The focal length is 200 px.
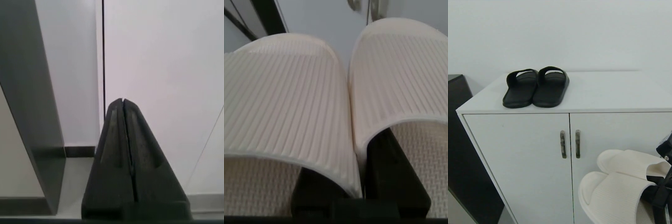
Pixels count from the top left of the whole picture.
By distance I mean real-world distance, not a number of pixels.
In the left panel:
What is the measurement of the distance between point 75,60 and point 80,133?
294mm

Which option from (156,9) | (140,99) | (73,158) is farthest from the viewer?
(73,158)

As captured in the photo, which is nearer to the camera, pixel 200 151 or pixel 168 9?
pixel 168 9

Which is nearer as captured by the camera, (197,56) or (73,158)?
(197,56)

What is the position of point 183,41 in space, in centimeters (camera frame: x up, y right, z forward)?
(10.0, 10.1, 29.2)

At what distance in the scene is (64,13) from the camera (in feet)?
1.614

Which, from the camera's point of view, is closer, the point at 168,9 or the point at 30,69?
the point at 168,9

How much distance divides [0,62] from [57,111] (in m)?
0.380

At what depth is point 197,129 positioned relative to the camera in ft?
1.353

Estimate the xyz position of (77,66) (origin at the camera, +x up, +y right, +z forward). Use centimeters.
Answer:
(13.1, -9.9, 58.4)

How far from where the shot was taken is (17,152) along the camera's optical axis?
44.3 cm

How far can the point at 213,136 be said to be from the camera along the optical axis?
43.1 centimetres

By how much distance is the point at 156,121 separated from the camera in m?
0.396

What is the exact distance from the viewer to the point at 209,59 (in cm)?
31.3

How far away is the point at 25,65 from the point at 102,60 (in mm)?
195

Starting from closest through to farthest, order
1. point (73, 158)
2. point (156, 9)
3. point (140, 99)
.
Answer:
point (156, 9)
point (140, 99)
point (73, 158)

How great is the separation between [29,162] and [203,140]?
0.392 m

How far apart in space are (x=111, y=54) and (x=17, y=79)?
19.7cm

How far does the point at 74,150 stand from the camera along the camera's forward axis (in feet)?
2.653

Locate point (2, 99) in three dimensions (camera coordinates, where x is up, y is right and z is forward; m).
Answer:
(0.021, -0.192, 0.352)

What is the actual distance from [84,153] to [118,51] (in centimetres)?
59.8

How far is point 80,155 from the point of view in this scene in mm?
829

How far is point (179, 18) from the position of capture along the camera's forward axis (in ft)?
0.888
